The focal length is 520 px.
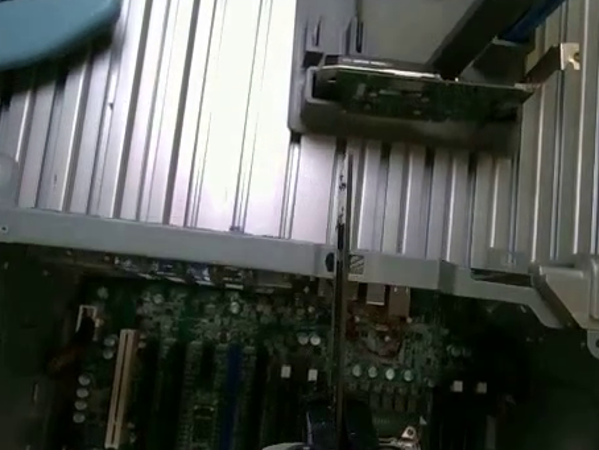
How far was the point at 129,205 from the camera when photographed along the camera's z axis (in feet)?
1.368

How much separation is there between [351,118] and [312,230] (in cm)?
9.9

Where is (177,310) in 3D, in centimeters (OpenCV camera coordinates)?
(-9.4, 6.6, 39.5)

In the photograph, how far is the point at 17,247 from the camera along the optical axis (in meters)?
0.274

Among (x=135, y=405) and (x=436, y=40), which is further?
(x=436, y=40)

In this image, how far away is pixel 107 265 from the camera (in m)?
0.298

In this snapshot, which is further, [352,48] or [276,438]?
[352,48]

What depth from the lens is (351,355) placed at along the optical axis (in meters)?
0.404

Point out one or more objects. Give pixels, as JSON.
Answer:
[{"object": "ram", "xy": [341, 275]}]

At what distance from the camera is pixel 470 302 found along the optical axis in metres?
0.421

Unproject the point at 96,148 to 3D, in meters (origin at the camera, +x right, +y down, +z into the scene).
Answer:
(-0.164, -0.061, 0.422)

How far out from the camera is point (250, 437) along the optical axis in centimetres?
38.2

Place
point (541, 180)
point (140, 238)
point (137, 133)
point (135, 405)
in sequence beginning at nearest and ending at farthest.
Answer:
point (140, 238), point (135, 405), point (137, 133), point (541, 180)

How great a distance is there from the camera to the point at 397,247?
0.442 meters

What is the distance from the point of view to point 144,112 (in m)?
0.434

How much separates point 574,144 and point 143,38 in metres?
0.394

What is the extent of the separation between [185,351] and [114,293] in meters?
0.070

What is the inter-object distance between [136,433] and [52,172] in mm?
215
